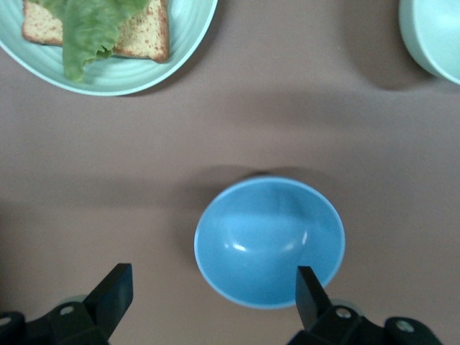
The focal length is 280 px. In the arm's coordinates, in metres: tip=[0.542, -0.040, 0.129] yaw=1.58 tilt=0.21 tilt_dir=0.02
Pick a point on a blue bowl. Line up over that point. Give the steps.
Blue bowl: pixel (269, 241)
Going straight down, the gripper lands at: (221, 207)
Error right in the picture ~ 0.051 m
Error up in the picture ~ -0.050 m
Picture right, in the arm's axes = (cos(yaw), sin(yaw)) = (cos(1.58), sin(1.58)) = (-0.009, 1.000)
Picture up, in the arm's axes = (-sin(yaw), cos(yaw)) = (-1.000, -0.009)
Move = error right * picture right + error up * picture up = 0.051 * (-0.009, 1.000) + (-0.050) * (-1.000, -0.009) = (0.050, 0.051) m
Goal = tip + move = (0.542, -0.040) + (0.050, 0.051) = (0.592, 0.011) m
Distance to move = sqrt(0.050**2 + 0.051**2) = 0.071 m
Already lined up (within 0.02 m)? 0.071 >= 0.02, so no
